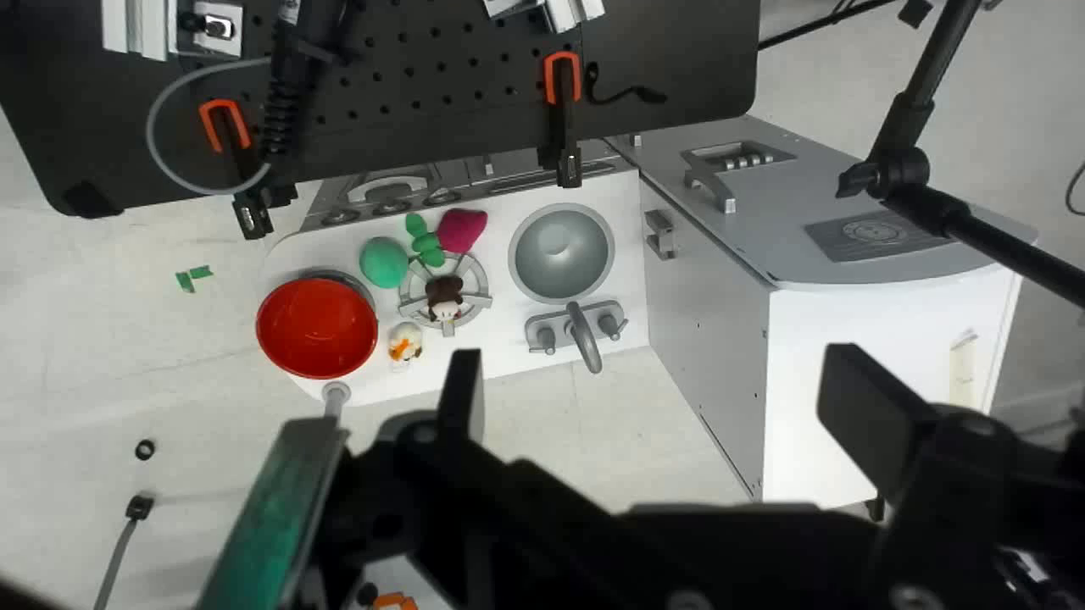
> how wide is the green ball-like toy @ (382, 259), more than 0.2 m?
No.
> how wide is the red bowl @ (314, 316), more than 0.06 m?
Yes.
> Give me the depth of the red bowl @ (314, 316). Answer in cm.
89.1 cm.
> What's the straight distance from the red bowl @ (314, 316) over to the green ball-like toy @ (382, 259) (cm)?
14.6 cm.
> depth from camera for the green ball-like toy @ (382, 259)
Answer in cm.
83.7 cm.
